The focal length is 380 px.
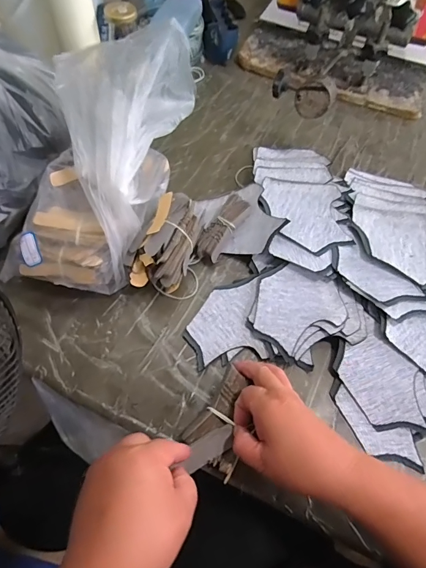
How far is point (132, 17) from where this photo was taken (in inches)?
22.67

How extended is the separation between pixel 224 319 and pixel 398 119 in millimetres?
489

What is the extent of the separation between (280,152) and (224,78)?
210 millimetres

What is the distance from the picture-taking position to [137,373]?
419 millimetres

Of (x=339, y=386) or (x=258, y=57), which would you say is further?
(x=258, y=57)

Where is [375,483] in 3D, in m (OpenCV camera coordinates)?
(0.123, 0.151, 0.284)

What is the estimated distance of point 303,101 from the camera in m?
0.515

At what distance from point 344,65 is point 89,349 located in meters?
0.671

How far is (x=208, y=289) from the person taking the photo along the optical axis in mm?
477

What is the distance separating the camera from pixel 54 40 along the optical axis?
577mm

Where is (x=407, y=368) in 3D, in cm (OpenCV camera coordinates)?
(21.4, 9.3, 41.4)

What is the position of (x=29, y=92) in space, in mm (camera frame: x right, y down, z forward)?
(-215, -225, 440)

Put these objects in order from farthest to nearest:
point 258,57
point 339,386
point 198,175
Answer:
1. point 258,57
2. point 198,175
3. point 339,386

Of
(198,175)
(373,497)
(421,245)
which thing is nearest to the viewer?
(373,497)

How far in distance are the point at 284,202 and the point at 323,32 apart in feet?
1.093

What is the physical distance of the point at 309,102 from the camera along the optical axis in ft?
1.687

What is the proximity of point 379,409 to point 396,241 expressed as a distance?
0.203 m

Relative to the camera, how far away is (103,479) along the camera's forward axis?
0.259m

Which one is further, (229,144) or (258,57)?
(258,57)

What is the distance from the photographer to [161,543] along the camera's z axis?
24.6 centimetres

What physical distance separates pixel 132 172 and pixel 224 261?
170 mm

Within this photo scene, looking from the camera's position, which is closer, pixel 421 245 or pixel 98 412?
pixel 98 412

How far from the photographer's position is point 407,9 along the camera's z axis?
22.09 inches
